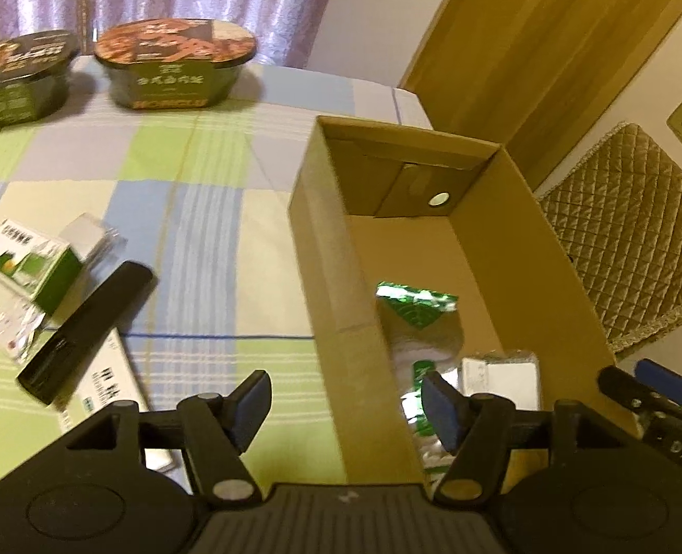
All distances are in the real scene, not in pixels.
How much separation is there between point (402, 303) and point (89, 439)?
1.050 ft

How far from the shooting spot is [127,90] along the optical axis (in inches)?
15.15

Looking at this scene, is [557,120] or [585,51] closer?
[585,51]

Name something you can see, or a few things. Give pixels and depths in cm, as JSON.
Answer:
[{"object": "foil blister scrap", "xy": [18, 330], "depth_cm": 24.5}]

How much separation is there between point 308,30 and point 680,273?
1.385 meters

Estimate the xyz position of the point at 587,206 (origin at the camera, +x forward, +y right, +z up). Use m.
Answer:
(0.712, 0.531, 0.155)

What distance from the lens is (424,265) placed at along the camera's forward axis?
1.417 feet

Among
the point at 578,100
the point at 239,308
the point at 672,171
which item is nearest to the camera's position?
the point at 239,308

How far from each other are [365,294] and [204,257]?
0.191m

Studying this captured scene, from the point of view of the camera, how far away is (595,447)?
0.071 metres

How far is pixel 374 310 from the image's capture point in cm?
22.0

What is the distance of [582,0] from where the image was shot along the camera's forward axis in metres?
0.461

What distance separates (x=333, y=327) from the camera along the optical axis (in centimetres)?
28.8

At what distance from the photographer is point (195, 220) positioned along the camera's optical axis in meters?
0.370

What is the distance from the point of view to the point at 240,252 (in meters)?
0.367

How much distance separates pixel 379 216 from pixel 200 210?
0.200 meters

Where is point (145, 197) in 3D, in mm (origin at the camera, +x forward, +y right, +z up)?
(364, -204, 83)

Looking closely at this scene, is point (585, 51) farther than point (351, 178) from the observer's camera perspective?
Yes
